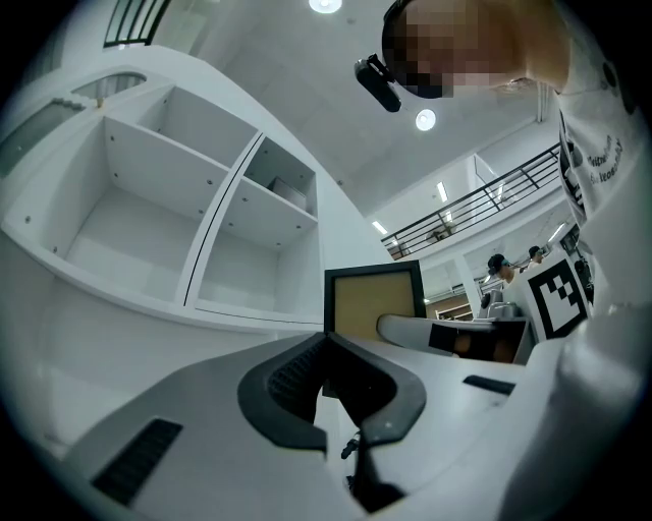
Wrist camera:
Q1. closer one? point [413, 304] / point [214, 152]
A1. point [413, 304]

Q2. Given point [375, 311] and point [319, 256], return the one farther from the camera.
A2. point [319, 256]

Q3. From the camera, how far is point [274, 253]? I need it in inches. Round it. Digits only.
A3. 25

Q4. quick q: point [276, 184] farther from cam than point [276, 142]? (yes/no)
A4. No.

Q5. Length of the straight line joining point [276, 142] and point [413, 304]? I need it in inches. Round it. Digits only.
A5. 29

